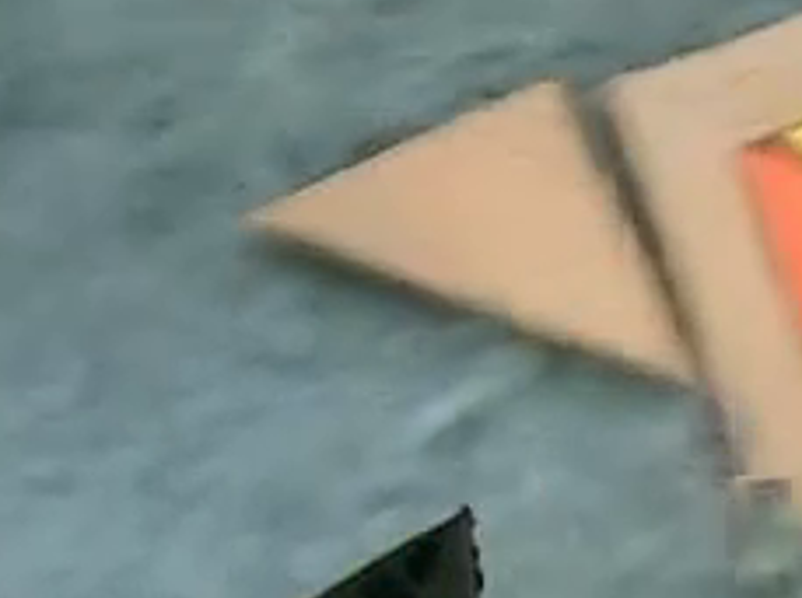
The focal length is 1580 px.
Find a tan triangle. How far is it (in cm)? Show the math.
Location: (492, 211)
Endpoints: (465, 306), (547, 83)
Apparent span = sqrt((547 - 465)^2 + (306 - 83)^2) = 238 px
Real span ≈ 2.4 cm
Distance from the camera = focal length * real span / apparent span = 1580 * 2.4 / 238 = 15.9 cm
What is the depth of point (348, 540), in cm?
17.7
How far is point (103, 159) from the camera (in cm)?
16.9
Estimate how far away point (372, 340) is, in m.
0.172
